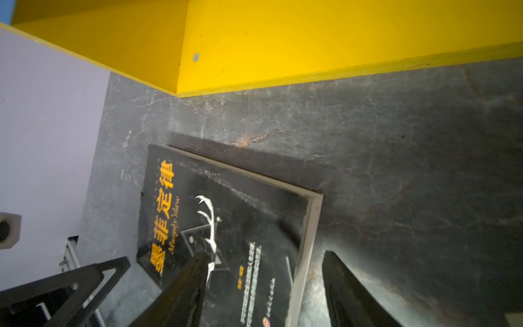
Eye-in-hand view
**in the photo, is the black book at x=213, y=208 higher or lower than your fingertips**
In the photo, the black book at x=213, y=208 appears higher than the fingertips.

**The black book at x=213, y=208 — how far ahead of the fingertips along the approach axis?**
The forward distance from the fingertips along the approach axis to the black book at x=213, y=208 is 0.06 meters.

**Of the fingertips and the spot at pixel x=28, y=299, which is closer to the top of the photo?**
The fingertips are closer to the top edge than the spot at pixel x=28, y=299.

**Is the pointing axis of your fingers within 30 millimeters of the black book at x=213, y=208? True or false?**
false

